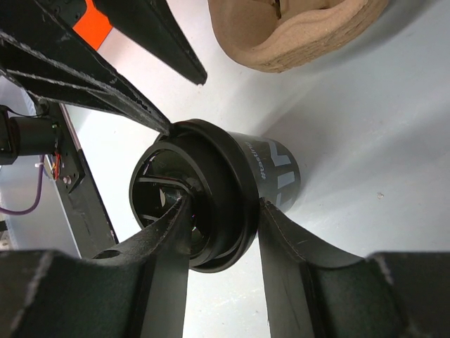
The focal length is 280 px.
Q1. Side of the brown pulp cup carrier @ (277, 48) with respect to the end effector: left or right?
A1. right

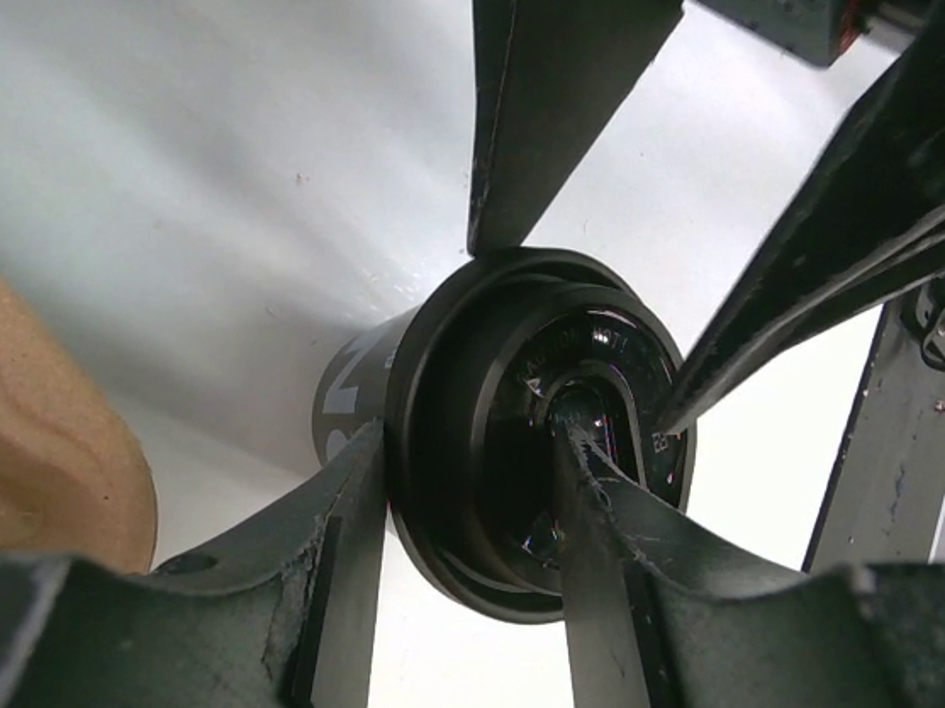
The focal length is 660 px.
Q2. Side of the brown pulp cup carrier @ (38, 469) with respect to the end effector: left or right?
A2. left

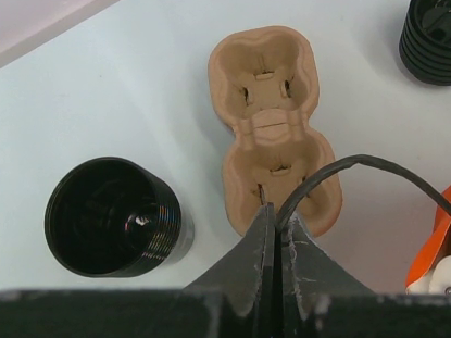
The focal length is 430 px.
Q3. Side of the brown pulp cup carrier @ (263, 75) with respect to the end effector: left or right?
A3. left

